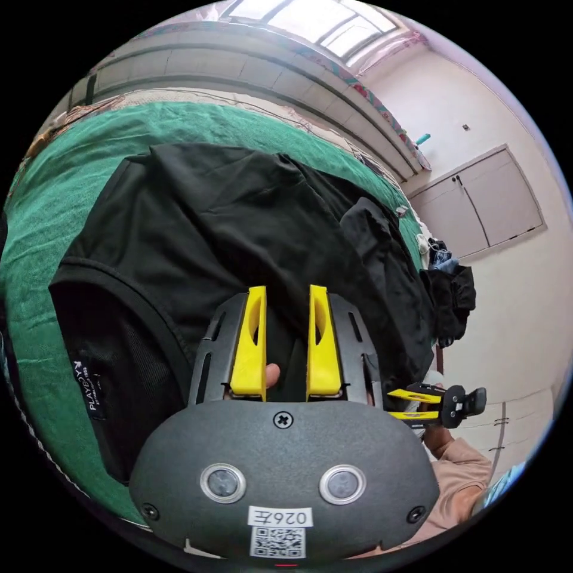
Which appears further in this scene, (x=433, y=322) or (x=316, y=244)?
(x=433, y=322)

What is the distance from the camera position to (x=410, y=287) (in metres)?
0.41

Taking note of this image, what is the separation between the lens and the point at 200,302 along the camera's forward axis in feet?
0.50

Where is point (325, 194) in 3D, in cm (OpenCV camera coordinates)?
(7.4, -19.9, 30.2)

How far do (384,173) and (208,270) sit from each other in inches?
41.42

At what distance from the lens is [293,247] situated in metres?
0.22

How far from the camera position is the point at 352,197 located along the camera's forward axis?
35.5 cm

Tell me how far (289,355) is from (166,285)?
0.15 meters

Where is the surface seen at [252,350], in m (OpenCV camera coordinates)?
(-0.018, 0.028, 0.077)

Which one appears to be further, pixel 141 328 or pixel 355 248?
pixel 355 248

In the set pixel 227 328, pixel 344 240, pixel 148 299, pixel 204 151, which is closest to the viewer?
pixel 227 328

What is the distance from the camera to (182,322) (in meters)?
0.14

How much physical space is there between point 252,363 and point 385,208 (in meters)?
0.55

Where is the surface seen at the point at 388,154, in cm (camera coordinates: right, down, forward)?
(109.9, -151.5, 127.2)

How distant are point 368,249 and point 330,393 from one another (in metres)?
0.33

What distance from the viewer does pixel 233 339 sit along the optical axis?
3.16 inches

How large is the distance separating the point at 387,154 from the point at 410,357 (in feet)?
6.77

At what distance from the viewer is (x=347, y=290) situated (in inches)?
10.20

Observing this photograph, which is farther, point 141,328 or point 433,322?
point 433,322

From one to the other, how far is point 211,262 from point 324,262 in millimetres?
156

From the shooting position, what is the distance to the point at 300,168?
0.27m

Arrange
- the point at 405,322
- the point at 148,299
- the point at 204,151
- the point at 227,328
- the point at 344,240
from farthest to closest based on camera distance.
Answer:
the point at 405,322 → the point at 344,240 → the point at 204,151 → the point at 148,299 → the point at 227,328

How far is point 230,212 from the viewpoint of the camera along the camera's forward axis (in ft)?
0.60
